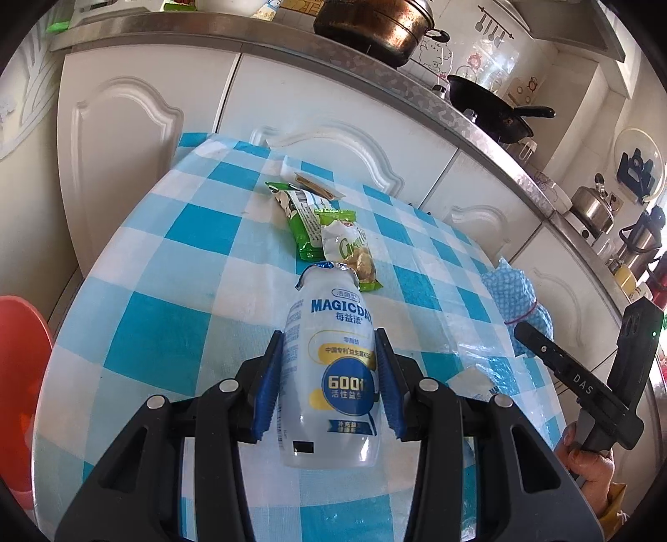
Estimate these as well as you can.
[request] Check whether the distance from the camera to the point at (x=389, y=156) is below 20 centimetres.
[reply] nope
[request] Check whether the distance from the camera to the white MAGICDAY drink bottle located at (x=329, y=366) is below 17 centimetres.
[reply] yep
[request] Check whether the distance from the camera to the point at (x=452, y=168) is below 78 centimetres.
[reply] yep
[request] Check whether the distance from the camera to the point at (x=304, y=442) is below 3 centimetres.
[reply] nope
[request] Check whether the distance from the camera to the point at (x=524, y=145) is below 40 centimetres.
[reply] nope
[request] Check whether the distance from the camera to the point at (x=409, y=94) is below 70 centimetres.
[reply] yep
